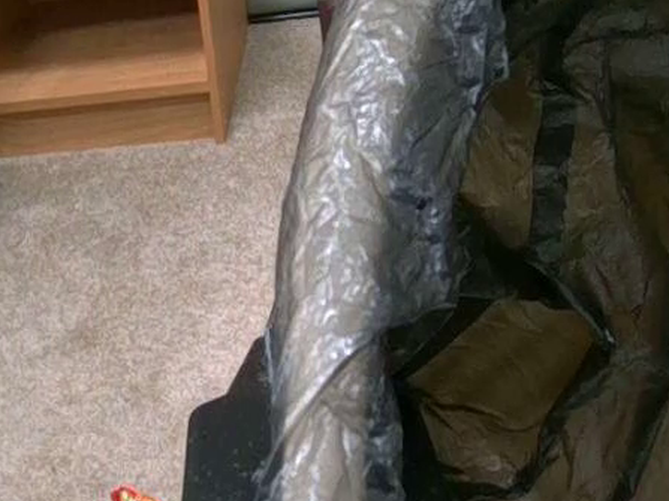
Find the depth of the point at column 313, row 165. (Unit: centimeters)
About 11.7 centimeters from the camera.

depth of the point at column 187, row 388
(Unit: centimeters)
It's roughly 66.8 centimeters from the lens.

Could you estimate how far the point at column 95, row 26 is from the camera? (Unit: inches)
Roughly 42.3 inches.

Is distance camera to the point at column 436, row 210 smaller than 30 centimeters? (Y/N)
Y

